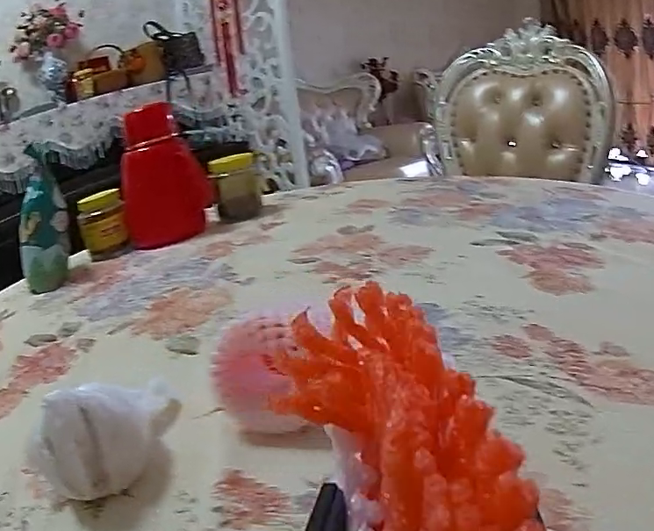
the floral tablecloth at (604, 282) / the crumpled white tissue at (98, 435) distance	43.4 cm
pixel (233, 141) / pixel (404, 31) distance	215.7 cm
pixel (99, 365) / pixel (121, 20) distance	284.1 cm
